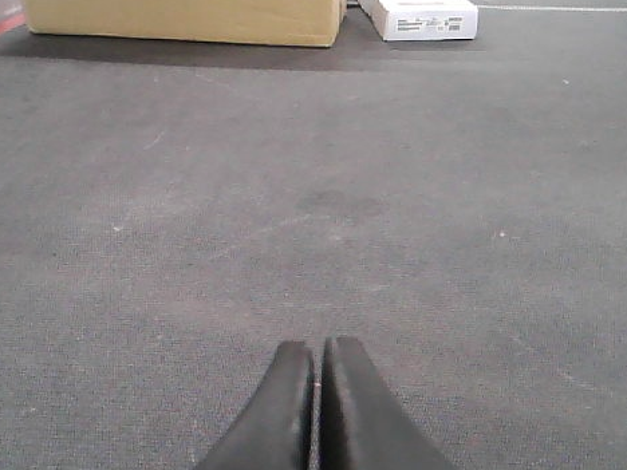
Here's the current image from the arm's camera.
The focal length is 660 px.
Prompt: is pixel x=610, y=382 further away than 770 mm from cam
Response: No

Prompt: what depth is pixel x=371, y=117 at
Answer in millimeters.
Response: 705 mm

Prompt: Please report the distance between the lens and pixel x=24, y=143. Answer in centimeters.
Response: 63.4 cm

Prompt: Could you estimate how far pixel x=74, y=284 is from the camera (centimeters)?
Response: 42.6 cm

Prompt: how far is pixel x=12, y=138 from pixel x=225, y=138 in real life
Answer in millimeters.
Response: 204 mm

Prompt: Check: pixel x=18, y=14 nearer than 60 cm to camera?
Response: No

